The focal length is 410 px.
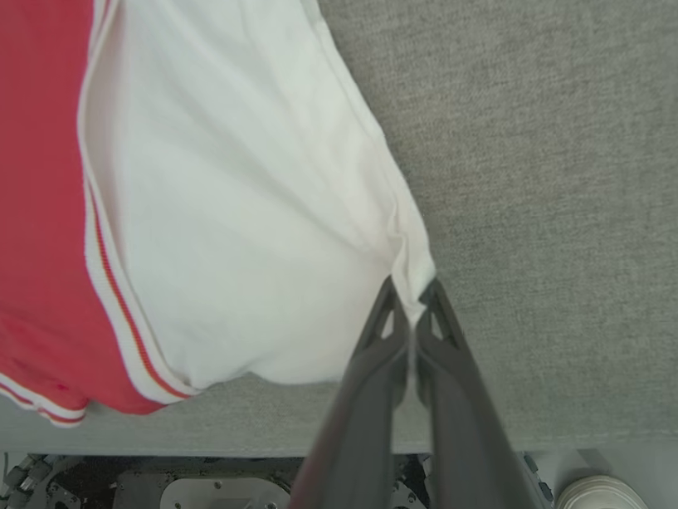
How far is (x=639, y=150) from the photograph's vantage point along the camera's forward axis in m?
0.101

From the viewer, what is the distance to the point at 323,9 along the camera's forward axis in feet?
0.380

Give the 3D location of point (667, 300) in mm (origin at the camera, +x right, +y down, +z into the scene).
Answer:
(98, 14, 109)

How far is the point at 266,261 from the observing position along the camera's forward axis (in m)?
0.144

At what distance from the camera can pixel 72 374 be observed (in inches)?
7.16

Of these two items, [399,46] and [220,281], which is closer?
[399,46]

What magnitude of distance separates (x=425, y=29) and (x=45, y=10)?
0.393 feet

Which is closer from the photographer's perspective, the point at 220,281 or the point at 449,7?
the point at 449,7

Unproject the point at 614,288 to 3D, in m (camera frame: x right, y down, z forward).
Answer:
(0.083, 0.011, 0.113)

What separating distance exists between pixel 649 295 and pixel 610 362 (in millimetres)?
25

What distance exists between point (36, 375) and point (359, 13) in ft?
0.642

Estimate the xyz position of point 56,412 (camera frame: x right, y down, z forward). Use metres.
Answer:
(-0.121, 0.068, 0.190)

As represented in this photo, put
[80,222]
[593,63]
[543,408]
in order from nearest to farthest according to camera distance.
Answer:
1. [593,63]
2. [543,408]
3. [80,222]

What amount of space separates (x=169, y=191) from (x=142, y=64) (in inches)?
1.59

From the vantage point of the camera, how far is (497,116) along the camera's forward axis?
11.0 centimetres

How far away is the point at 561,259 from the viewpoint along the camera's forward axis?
116mm

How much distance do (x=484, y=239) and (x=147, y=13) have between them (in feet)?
0.397

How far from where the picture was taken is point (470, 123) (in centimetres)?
11.3

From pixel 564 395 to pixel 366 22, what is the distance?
0.133 metres

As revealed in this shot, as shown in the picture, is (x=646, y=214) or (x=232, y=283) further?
(x=232, y=283)

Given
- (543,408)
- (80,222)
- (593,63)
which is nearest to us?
(593,63)

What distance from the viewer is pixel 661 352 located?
11.4cm

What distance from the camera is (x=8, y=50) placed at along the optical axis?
0.144 meters
